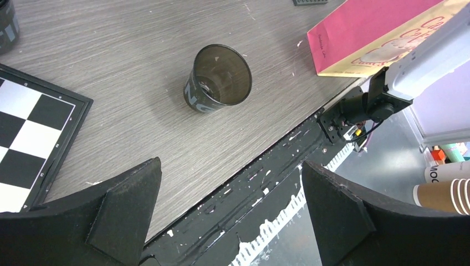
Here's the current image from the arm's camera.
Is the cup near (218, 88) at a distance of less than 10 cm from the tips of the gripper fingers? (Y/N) N
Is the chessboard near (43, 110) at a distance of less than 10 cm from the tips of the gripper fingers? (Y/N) N
